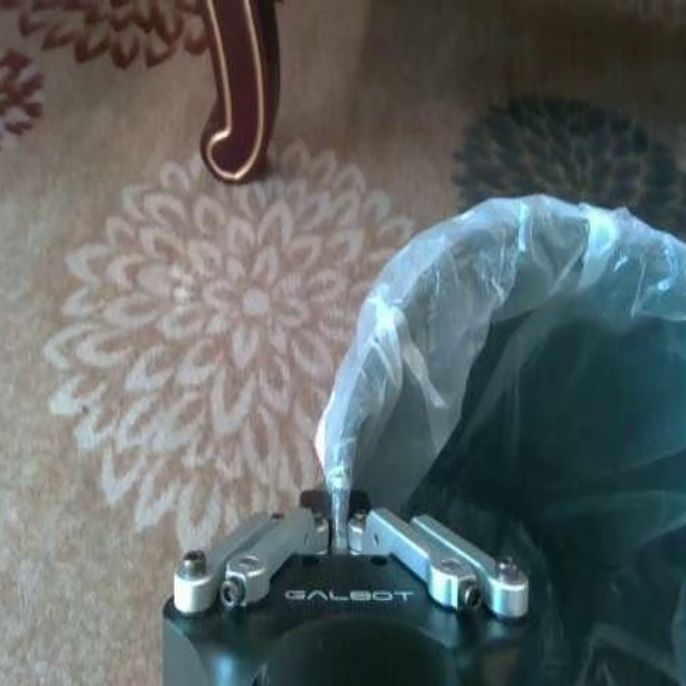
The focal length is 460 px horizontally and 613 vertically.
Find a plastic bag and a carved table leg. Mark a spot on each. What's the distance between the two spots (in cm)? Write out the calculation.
Plastic bag: at (448, 329), depth: about 21.4 cm
Carved table leg: at (240, 100), depth: about 53.9 cm
Gap in the image plane: about 25.3 cm
Depth gap = 53.9 - 21.4 = 32.5 cm
Distance = sqrt(gap in the image plane^2 + depth gap^2) = sqrt(25.3^2 + 32.5^2) = 41.2 cm
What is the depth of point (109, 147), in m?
0.638
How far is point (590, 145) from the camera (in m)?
0.684
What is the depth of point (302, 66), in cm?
72.7
